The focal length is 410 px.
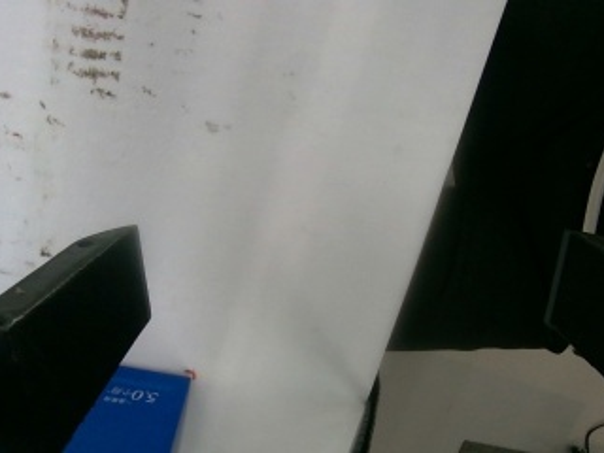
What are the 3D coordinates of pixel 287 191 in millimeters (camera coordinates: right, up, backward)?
(-10, 24, -282)

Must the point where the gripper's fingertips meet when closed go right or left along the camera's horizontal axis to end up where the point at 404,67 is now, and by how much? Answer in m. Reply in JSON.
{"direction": "right", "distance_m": 0.056}

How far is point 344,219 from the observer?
29.1 centimetres

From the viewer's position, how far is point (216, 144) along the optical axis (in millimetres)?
268

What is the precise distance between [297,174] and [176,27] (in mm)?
116

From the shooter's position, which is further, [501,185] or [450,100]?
[501,185]

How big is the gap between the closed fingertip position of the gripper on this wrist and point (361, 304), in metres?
0.209

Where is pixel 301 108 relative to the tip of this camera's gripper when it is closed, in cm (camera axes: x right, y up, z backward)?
(-1.1, 8.4, -15.2)

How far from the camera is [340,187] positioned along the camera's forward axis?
0.931 feet

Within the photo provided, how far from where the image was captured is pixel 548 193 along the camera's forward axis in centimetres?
39.2

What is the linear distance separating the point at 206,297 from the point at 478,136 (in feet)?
1.008

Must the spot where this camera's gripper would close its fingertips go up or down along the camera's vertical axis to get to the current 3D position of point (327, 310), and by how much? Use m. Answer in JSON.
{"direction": "down", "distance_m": 0.056}

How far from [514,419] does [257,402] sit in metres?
1.168

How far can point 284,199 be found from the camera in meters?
0.283

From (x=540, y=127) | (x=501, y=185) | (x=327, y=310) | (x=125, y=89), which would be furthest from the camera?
(x=501, y=185)

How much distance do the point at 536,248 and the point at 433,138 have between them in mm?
211

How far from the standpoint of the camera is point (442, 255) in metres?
0.434

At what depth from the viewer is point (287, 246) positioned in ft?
0.964

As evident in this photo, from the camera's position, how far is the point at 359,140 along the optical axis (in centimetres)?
27.5

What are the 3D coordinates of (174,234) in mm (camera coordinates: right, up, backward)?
(-88, -6, -284)

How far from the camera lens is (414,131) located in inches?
10.88

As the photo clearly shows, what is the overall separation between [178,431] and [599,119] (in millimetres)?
440

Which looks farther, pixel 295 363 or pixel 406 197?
pixel 295 363

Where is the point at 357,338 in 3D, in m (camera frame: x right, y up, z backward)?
(0.044, -0.088, -0.321)

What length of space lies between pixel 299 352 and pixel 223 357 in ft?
0.192

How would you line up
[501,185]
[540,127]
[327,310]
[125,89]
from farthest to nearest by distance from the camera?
[501,185], [540,127], [327,310], [125,89]

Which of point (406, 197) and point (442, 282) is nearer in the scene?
point (406, 197)
